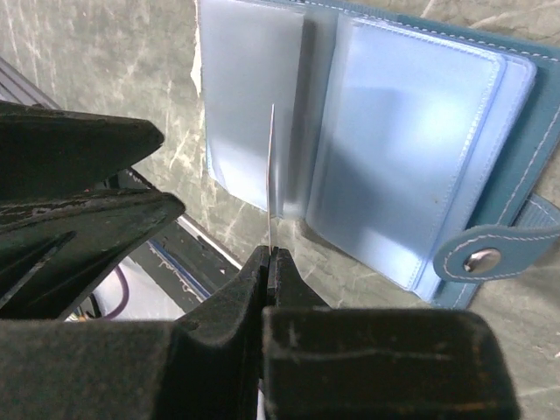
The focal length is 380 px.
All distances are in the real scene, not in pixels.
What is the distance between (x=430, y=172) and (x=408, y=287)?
0.173 feet

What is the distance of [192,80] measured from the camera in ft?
0.750

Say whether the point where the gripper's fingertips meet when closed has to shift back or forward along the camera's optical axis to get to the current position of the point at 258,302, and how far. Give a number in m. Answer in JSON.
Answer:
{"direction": "back", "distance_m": 0.058}

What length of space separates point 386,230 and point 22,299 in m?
0.136

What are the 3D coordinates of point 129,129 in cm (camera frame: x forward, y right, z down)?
(14.2, -5.6, -3.0)

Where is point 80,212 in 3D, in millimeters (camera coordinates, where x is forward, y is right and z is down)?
(115, -60, 1)

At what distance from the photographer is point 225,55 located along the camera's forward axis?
0.172 meters

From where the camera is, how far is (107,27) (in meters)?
0.280

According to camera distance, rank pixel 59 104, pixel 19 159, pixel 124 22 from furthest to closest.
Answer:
pixel 59 104, pixel 124 22, pixel 19 159

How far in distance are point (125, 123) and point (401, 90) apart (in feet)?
0.328

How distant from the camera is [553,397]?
0.140 m

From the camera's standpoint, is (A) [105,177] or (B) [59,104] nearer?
(A) [105,177]

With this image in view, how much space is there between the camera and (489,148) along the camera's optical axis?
0.375ft

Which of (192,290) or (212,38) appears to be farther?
(192,290)

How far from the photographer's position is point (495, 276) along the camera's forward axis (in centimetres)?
10.8

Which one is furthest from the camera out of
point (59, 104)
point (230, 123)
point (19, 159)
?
point (59, 104)

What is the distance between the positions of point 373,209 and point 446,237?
0.031m

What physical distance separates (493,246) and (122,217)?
4.36 inches

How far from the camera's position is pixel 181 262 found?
0.342 m

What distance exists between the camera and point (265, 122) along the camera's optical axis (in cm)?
17.2

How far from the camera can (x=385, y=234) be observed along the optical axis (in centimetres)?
15.5

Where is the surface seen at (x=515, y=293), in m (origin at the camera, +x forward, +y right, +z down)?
(0.135, 0.086, 0.030)

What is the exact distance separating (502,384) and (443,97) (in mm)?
108

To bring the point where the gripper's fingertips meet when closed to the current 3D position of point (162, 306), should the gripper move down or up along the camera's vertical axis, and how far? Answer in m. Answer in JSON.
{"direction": "down", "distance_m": 0.089}

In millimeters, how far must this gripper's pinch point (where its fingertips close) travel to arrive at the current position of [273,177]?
48

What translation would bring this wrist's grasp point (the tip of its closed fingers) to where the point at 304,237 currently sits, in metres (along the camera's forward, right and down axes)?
(0.059, 0.016, -0.003)
